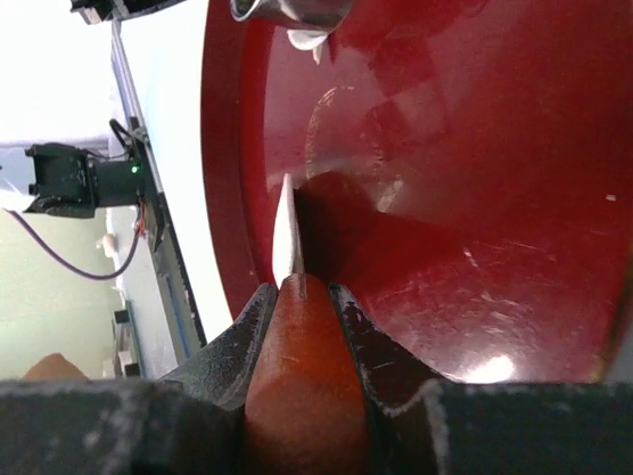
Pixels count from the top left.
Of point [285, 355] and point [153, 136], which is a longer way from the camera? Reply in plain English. Point [153, 136] lies farther out.
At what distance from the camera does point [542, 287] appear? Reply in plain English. Maybe 5.7 inches.
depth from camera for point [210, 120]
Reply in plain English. About 13.0 inches from the camera.
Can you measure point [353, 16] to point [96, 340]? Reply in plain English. It comes to 72.6 inches.
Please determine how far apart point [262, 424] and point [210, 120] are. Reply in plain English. I get 11.5 inches.
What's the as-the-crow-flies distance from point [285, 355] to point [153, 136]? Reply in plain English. They're about 23.6 inches apart.
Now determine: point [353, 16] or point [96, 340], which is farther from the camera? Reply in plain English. It's point [96, 340].
